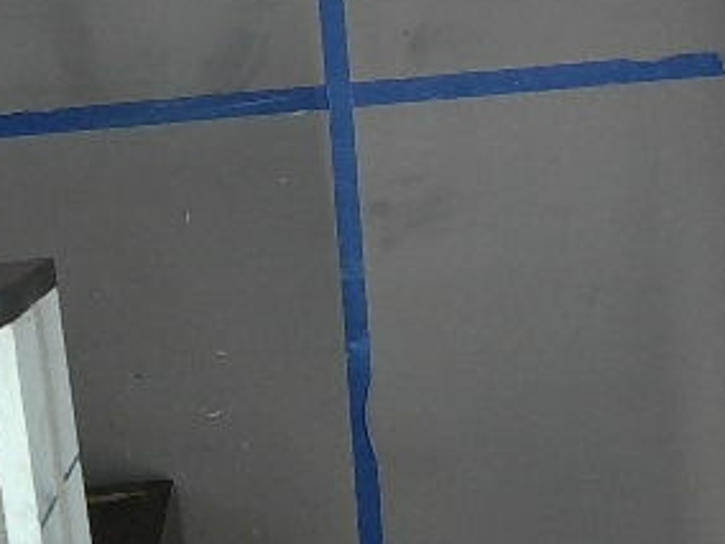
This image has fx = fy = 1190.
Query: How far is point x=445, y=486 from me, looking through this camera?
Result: 50.8 cm
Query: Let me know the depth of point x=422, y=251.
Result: 48.8 cm
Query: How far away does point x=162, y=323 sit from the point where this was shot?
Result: 48.6 cm
